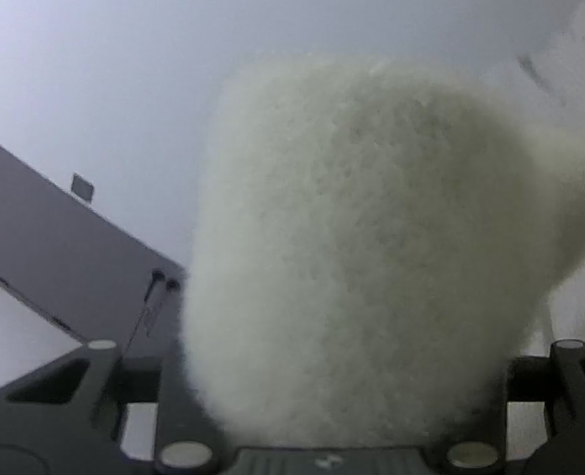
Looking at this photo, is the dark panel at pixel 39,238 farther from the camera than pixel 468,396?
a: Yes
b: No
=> a: Yes
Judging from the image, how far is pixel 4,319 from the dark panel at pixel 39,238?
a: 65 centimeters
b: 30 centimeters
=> a: 65 centimeters
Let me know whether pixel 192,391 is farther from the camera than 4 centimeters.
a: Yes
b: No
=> a: Yes
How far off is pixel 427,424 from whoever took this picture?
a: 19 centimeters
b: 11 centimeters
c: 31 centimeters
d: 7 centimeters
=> d: 7 centimeters
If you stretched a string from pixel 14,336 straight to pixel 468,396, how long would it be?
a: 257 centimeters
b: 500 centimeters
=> a: 257 centimeters
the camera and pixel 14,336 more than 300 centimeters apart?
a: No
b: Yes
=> a: No
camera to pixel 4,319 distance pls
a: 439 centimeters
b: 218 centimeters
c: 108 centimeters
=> b: 218 centimeters
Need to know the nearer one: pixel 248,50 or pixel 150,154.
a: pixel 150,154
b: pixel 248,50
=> b: pixel 248,50
